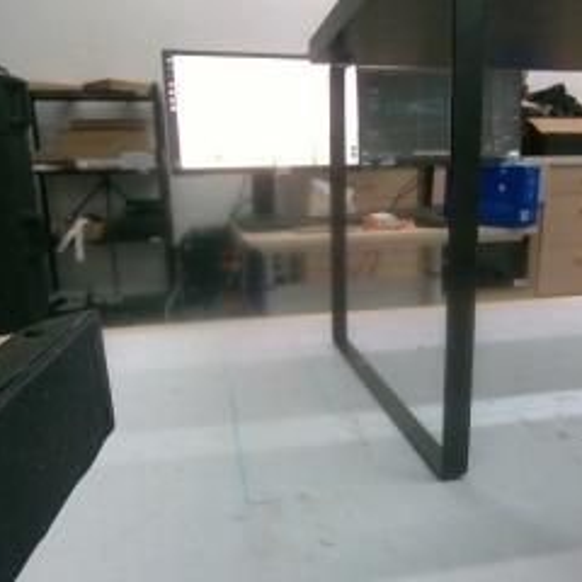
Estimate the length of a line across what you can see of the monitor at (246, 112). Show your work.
True size: about 33.9 cm
Endpoints: (246, 54), (246, 168)
Size in the image = 168 - 54 = 114 px
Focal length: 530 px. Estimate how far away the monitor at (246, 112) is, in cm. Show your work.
Distance = focal length * true size / size in the image = 530 * 33.9 / 114 = 157.6 cm
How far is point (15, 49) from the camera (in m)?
2.691
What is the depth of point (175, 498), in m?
0.223
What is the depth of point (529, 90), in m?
3.052
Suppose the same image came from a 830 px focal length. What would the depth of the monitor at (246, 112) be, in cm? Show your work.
Distance = focal length * true size / size in the image = 830 * 33.9 / 114 = 246.8 cm
